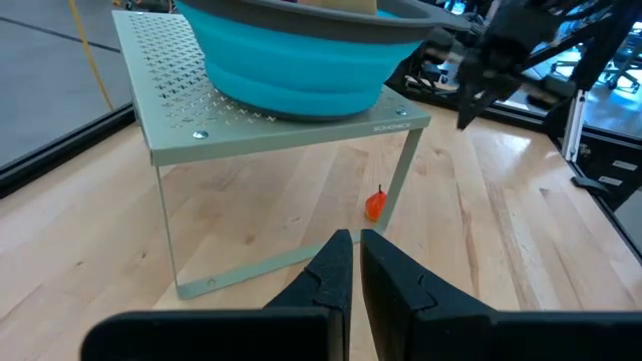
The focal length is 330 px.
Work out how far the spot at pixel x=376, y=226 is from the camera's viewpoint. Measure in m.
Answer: Roughly 0.381 m
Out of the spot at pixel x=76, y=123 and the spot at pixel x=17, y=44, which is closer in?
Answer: The spot at pixel x=76, y=123
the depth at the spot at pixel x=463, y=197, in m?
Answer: Roughly 0.467 m
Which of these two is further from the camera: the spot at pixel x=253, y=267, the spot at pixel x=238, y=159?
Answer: The spot at pixel x=238, y=159
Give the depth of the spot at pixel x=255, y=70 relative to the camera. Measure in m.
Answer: Roughly 0.199 m
